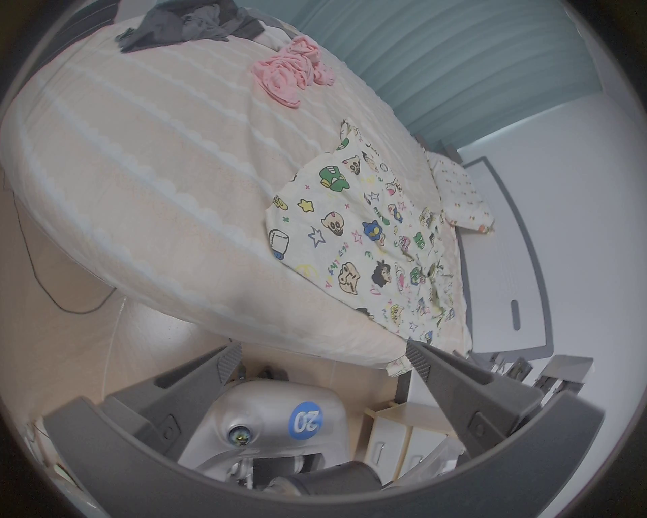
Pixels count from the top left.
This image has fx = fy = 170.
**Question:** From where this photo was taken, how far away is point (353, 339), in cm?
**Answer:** 24.7 cm

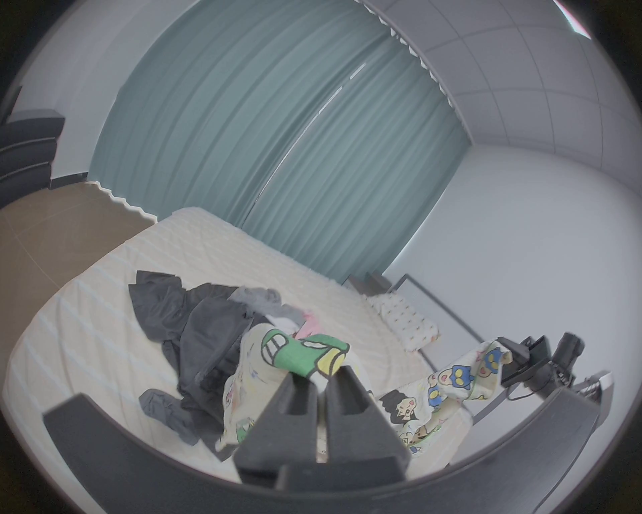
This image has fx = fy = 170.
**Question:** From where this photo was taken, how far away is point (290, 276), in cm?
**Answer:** 104.3 cm

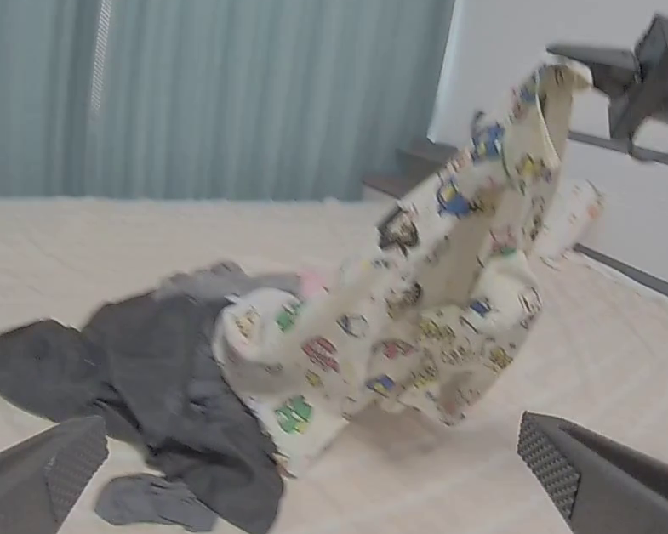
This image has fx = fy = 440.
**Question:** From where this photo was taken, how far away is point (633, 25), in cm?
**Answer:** 132.1 cm

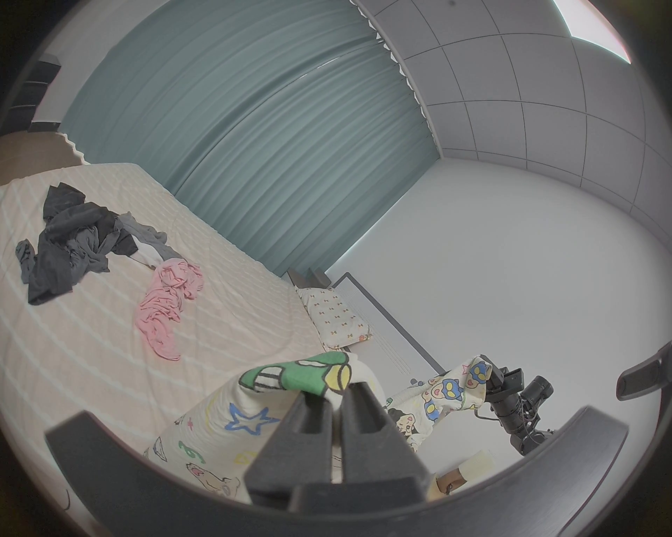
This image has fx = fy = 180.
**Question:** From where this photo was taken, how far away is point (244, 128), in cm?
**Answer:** 111.2 cm

